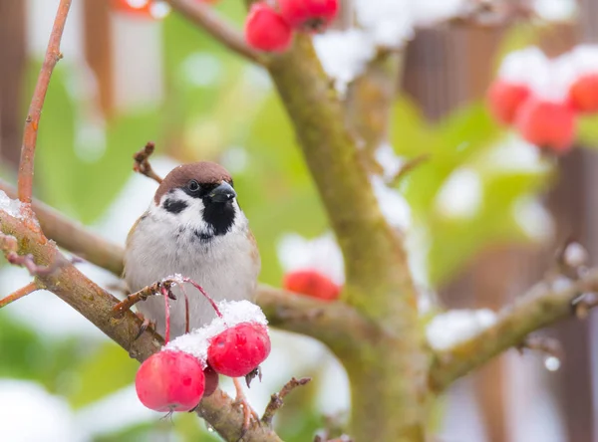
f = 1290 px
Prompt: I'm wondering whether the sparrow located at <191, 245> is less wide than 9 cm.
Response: Yes

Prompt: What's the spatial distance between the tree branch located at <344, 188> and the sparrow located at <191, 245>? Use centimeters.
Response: 6.2 cm

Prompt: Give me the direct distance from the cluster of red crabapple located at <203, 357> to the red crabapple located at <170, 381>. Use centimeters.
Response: 2.0 cm

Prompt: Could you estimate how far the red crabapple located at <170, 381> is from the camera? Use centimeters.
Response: 34.2 cm

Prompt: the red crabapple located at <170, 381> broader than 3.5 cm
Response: No

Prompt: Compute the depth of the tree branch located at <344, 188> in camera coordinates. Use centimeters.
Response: 49.5 cm

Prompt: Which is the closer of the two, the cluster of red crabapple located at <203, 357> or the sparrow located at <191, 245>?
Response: The cluster of red crabapple

